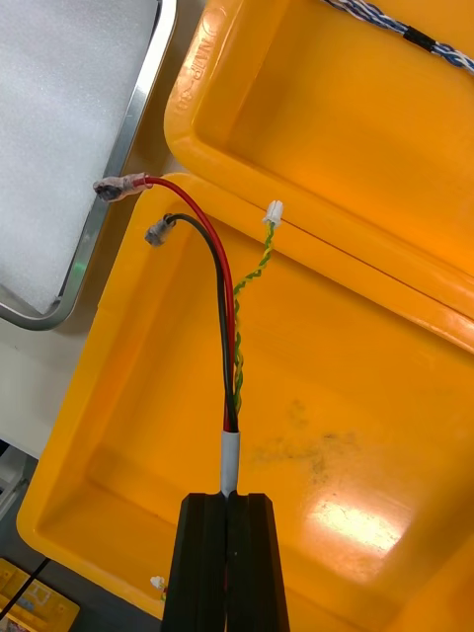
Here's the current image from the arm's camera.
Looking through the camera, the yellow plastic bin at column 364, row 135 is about 23.6 cm away.
